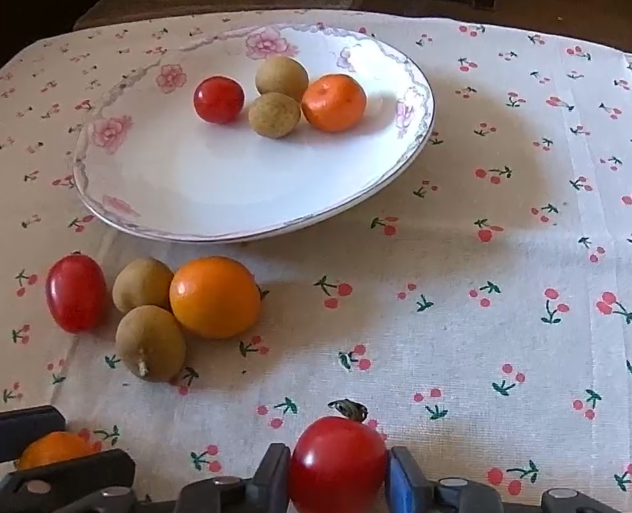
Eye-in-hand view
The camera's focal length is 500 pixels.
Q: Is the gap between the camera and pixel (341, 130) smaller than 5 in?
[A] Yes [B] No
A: B
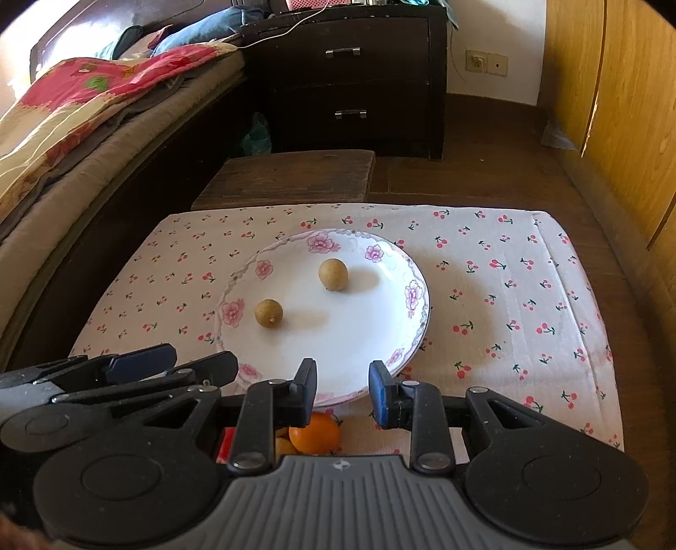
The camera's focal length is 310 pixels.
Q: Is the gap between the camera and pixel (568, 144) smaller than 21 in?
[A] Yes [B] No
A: B
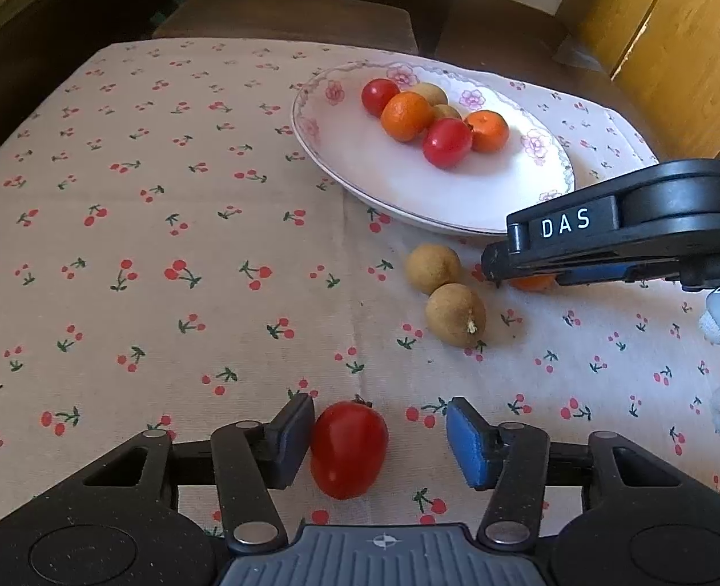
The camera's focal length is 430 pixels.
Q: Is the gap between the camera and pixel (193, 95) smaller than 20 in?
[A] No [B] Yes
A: B
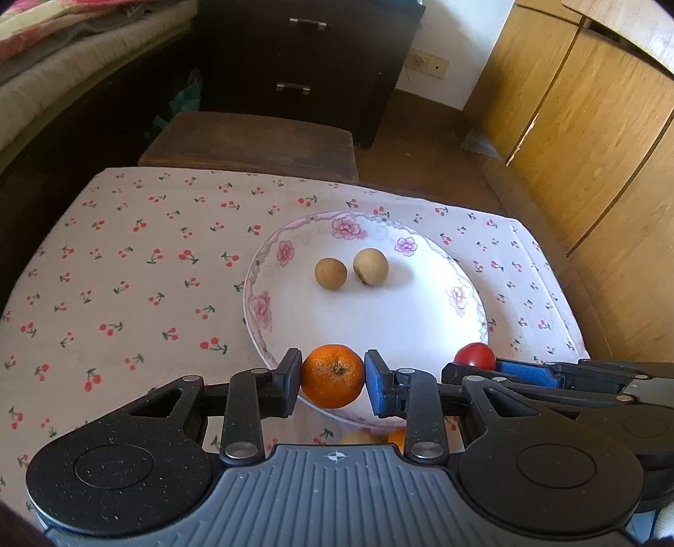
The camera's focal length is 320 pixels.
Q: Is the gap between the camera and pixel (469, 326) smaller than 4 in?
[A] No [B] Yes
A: A
